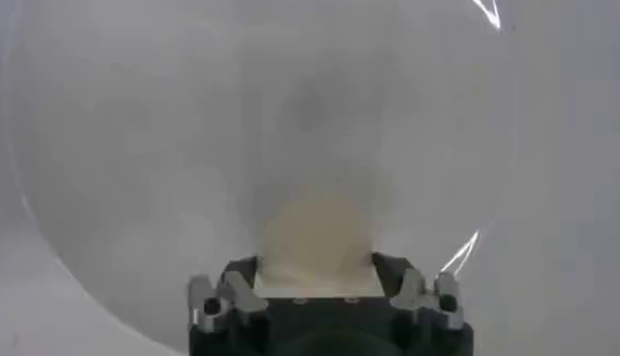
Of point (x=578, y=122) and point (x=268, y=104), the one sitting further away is point (x=578, y=122).
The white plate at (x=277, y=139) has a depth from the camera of 22.5 cm.
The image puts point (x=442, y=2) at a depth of 23.7 cm.
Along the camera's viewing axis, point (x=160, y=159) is 20.7 cm out.
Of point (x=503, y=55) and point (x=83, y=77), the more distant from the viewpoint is point (x=503, y=55).
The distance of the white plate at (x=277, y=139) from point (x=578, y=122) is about 25.6 cm.
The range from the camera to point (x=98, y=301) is 20.2 cm.
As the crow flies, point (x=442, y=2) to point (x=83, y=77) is 22.6 cm.
